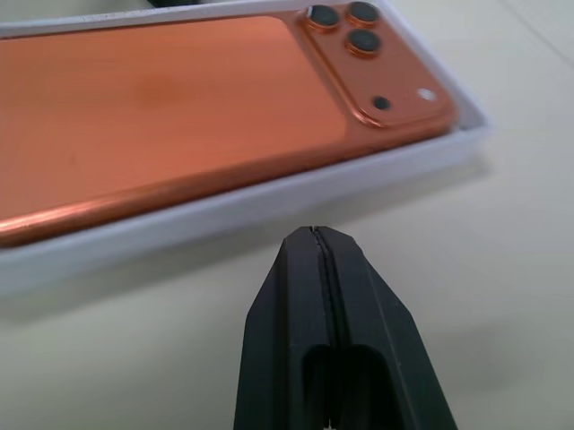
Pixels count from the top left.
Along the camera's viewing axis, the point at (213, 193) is 0.105 meters out.
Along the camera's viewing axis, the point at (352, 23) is 0.150 meters out.
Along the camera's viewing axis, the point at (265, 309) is 0.066 meters out.
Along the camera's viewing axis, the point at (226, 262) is 0.109 meters out.
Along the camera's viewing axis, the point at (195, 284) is 0.105 meters out.
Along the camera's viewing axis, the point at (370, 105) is 0.127 meters out.
